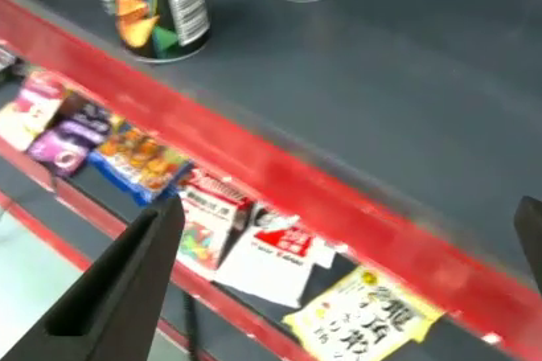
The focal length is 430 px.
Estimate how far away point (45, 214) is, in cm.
125.4
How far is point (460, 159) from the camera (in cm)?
25.6
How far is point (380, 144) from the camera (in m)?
0.260
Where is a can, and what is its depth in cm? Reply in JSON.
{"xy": [159, 13], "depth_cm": 26.0}
